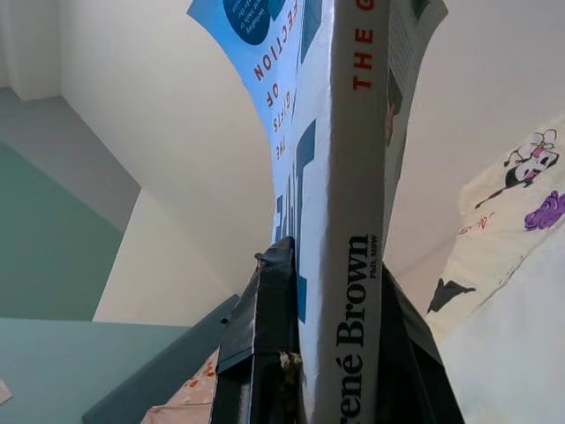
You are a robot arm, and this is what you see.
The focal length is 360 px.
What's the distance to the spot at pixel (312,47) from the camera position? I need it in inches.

Approx. 2.8 inches.

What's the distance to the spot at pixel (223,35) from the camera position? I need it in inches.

Approx. 7.1 inches.

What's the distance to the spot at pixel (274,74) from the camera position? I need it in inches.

Approx. 6.1 inches.

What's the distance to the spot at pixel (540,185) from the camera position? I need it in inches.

Approx. 24.8 inches.

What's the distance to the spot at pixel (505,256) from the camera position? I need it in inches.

Approx. 21.7 inches.

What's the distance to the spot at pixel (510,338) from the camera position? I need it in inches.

Approx. 14.6 inches.

